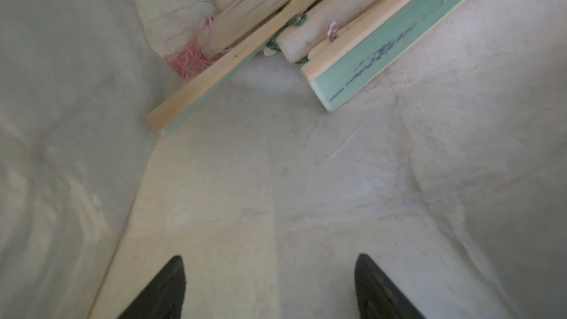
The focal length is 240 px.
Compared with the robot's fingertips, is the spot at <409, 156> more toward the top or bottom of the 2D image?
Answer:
top
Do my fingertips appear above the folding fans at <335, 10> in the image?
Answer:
no
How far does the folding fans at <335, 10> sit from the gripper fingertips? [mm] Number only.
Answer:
142
